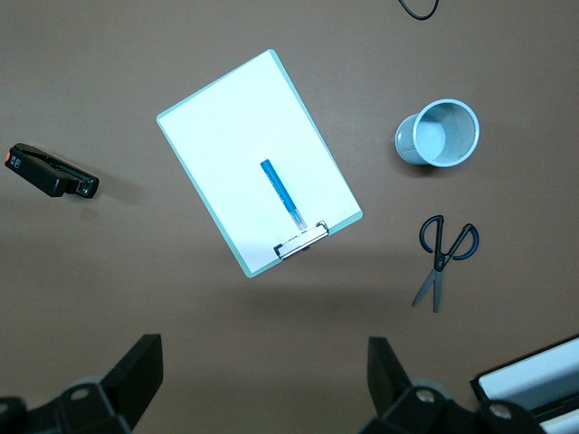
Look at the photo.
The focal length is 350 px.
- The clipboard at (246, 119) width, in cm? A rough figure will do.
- Roughly 22 cm.
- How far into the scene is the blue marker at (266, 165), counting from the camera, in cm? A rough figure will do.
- Around 56 cm.
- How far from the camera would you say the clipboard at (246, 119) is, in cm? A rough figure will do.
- 57 cm.
